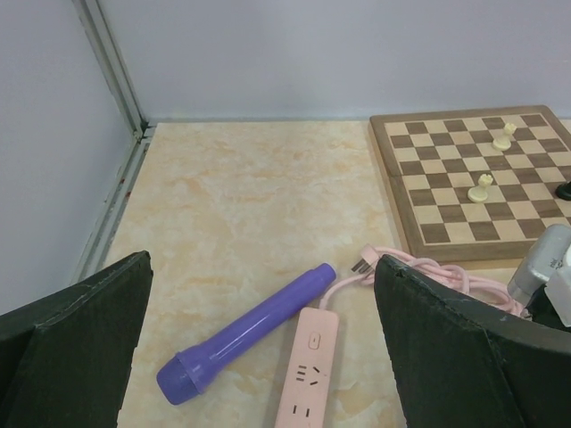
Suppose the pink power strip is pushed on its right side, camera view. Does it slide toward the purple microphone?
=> yes
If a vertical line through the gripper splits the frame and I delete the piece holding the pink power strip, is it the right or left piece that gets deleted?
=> right
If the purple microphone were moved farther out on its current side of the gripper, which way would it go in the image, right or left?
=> left
